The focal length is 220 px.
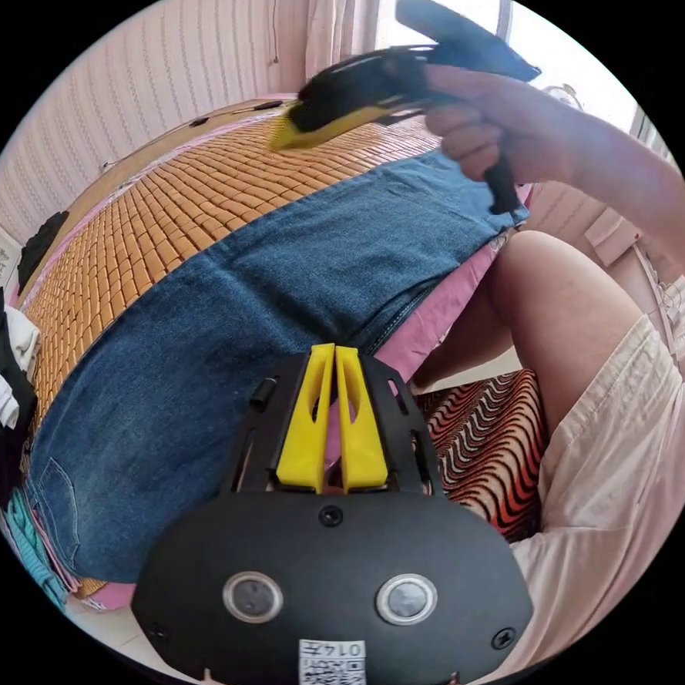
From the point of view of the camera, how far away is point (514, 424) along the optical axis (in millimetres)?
207

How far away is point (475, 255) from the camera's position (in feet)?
1.060

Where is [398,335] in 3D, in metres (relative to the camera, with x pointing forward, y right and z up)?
(0.243, 0.064, 0.008)

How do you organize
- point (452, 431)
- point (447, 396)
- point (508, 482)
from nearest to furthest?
point (508, 482)
point (452, 431)
point (447, 396)

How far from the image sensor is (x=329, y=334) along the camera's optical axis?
208 mm

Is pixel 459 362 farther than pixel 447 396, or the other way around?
pixel 459 362

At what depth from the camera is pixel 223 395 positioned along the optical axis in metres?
0.173

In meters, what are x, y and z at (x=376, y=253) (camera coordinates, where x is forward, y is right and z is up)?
(0.256, 0.043, 0.111)

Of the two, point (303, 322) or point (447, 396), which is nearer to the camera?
point (303, 322)

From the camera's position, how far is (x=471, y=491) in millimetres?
184

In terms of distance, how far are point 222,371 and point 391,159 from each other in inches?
23.31

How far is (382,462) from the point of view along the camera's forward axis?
65 millimetres

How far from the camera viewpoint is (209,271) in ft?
0.761

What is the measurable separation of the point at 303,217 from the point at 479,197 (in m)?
0.400

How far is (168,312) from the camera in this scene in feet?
0.675

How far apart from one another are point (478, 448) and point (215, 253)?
17.01 inches

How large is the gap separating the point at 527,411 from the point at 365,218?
13.64 inches

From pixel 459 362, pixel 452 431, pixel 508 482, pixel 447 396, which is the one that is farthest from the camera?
pixel 459 362

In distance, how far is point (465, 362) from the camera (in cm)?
57.4

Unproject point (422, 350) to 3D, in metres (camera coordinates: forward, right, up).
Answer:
(0.265, 0.102, -0.011)

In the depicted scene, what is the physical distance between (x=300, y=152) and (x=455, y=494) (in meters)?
0.758

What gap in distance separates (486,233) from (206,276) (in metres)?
0.441

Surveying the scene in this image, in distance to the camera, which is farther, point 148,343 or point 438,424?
point 438,424
